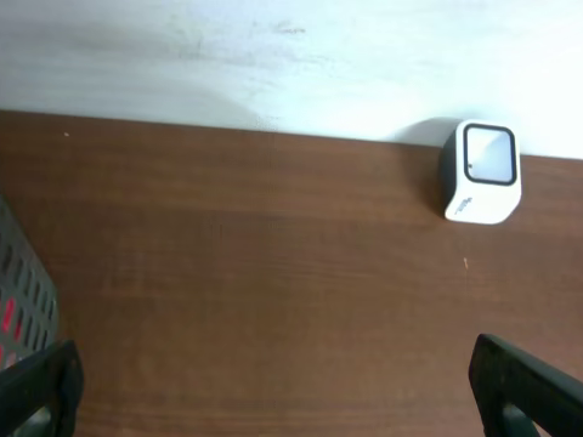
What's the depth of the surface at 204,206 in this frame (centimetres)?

53.3 centimeters

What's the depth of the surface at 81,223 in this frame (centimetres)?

49.6 centimeters

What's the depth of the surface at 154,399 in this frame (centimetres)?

40.4 centimeters

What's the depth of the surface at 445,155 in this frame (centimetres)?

57.4 centimeters

